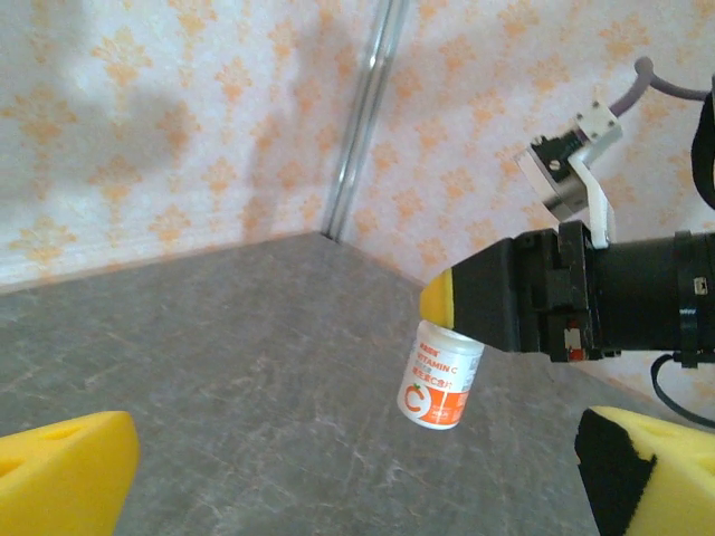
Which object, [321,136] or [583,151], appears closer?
[583,151]

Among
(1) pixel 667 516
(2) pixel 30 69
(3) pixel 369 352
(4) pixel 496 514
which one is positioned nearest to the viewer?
(1) pixel 667 516

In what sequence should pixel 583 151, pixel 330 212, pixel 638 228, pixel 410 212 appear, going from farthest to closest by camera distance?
1. pixel 330 212
2. pixel 410 212
3. pixel 638 228
4. pixel 583 151

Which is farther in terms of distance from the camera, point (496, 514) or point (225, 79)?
point (225, 79)

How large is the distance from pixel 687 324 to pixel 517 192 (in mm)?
503

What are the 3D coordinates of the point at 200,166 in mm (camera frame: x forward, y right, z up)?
(557, -193, 130)

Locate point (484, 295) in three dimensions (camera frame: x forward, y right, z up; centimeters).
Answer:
(23.4, 7.0, -1.4)

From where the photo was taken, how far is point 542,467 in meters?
0.39

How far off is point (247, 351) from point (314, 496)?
0.17 meters

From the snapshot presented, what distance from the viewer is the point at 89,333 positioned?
38.9cm

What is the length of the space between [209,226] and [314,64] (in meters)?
0.28

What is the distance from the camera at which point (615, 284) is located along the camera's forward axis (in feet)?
0.69

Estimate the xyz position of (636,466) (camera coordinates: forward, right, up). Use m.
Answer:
(0.073, 0.048, -0.033)

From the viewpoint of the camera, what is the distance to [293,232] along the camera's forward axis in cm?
77.1

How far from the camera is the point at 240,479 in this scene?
29.8 cm

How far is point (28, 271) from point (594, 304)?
0.50 metres

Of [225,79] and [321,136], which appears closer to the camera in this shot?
[225,79]

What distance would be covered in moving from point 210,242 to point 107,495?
1.870ft

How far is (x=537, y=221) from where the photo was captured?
0.66m

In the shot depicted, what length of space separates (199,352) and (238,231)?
0.29 m

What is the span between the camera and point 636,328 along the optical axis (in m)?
0.20

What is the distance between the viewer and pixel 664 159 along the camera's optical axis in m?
0.56

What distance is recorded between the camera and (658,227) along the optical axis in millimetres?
575
